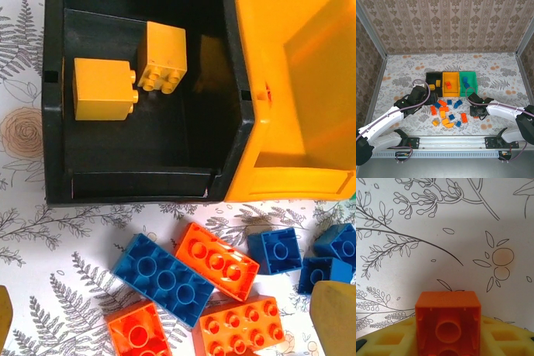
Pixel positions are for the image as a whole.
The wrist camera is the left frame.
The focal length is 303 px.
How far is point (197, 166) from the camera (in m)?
0.231
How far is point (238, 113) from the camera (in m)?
0.181
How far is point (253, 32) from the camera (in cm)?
19.6
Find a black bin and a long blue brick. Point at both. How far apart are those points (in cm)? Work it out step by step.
Black bin: pixel (136, 188), depth ≈ 19.2 cm
Long blue brick: pixel (163, 275), depth ≈ 20.4 cm
Difference in the image plane ≈ 6.2 cm
Depth difference = 20.4 − 19.2 = 1.2 cm
Total distance = √(difference in the image plane² + depth difference²) = √(6.2² + 1.2²) = 6.3 cm
